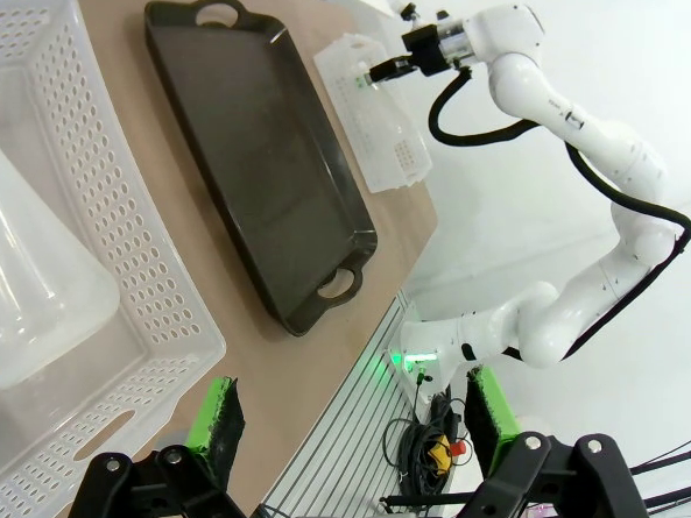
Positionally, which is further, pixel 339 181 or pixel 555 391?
pixel 555 391

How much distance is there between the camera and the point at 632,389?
160.3 cm

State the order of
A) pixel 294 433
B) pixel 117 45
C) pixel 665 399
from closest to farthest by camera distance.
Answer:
pixel 117 45 → pixel 294 433 → pixel 665 399

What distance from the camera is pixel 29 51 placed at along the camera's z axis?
22.8 centimetres

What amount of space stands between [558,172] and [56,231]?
68.60 inches

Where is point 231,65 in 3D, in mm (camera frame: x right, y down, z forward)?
(-143, -243, 480)

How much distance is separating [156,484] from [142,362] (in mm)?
236

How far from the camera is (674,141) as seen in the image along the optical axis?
1.272 metres

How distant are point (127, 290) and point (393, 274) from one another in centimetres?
51.5

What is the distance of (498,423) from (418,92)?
1665mm

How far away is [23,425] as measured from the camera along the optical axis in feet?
0.655

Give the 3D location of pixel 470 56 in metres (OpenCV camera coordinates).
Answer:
(0.211, -0.341, 0.635)

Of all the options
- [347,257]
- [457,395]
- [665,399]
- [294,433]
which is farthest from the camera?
[665,399]

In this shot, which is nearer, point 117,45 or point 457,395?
point 117,45

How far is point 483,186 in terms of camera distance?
1699 millimetres

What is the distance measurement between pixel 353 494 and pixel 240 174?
0.622m

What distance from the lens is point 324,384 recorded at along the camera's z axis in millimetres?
491

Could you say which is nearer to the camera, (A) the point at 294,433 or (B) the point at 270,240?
(A) the point at 294,433

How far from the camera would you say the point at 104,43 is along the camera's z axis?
1.046ft

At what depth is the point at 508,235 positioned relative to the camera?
5.732 ft

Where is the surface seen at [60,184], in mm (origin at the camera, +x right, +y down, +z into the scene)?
(-213, -56, 262)

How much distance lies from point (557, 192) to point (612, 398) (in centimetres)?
101.8

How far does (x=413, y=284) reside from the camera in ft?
6.405
